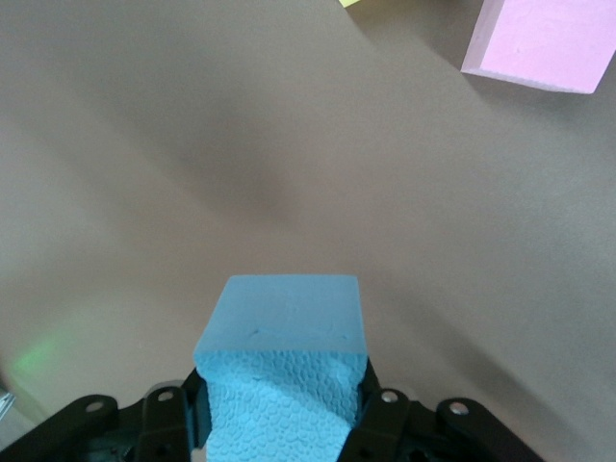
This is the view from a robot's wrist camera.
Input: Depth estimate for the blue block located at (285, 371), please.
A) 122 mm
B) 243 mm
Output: A
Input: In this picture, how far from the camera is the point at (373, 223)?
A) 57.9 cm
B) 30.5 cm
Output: B
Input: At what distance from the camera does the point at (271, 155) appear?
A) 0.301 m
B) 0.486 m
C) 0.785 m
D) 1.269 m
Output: A
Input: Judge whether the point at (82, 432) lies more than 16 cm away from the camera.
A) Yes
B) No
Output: B
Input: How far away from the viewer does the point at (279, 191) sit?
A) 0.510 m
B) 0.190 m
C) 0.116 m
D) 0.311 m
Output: D
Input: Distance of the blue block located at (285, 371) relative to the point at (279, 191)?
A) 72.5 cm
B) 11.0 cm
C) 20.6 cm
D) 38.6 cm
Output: C
